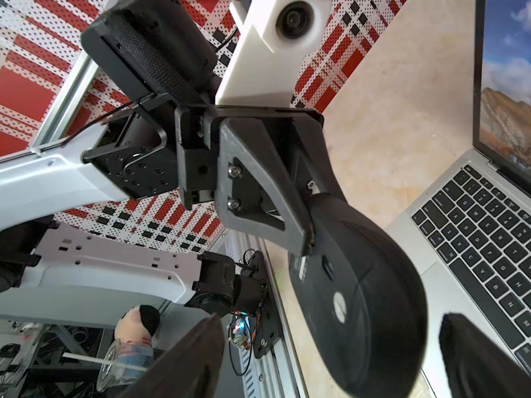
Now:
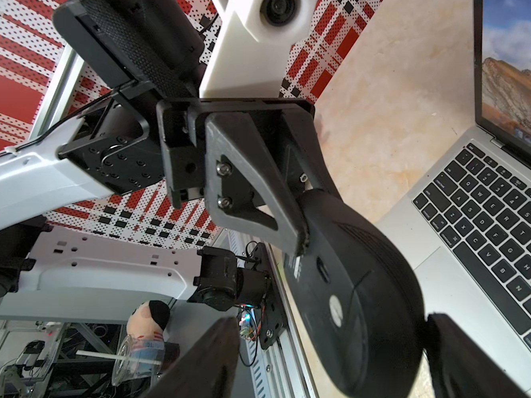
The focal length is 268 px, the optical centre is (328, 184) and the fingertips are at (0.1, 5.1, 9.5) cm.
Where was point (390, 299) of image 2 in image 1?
[393, 293]
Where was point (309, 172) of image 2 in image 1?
[316, 177]
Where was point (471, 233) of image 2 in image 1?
[467, 249]
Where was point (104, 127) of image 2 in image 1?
[128, 137]
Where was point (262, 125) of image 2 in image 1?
[273, 131]
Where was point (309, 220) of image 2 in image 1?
[316, 220]
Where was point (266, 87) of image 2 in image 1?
[277, 97]
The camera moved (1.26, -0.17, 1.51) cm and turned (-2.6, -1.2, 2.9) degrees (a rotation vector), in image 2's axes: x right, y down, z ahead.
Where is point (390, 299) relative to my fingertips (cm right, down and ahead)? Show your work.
Same point in image 1: (393, 293)
Lens distortion: small
Without the rotation = (393, 293) rotated by (2.6, 1.2, -2.9) degrees = (403, 276)
Shift in y = 276 - 299 = -23 px
Pixels from centre = 276 - 184 = 92 px
Depth = (focal length * move down - pixels from centre * move ahead) / shift = (268 * (-0.17) - 92 * 1.51) / (-23) = (-45.56 - 138.92) / (-23) = -184.48 / (-23) = 8.0 cm
Right of the camera ≈ 1.9 cm
Down from the camera ≈ 3.2 cm
Offset = (right, down, depth) - fingertips = (1.9, 3.2, 8.0) - (0.1, 5.1, 9.5) = (1.8, -1.9, -1.5) cm
Would the fingertips close on that exact spot? no
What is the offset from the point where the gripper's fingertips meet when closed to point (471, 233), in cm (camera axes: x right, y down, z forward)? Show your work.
Same point in image 1: (467, 249)
Lens distortion: small
Without the rotation = (467, 249) rotated by (2.6, 1.2, -2.9) degrees = (476, 230)
Shift in x = 476 - 471 = 5 px, too small to triangulate
Depth ≈ 30.4 cm
Right of the camera ≈ 16.2 cm
Down from the camera ≈ 5.1 cm
Offset = (right, down, depth) - fingertips = (16.2, 5.1, 30.4) - (0.1, 5.1, 9.5) = (16.1, 0.0, 20.9) cm
Would the fingertips close on that exact spot? no
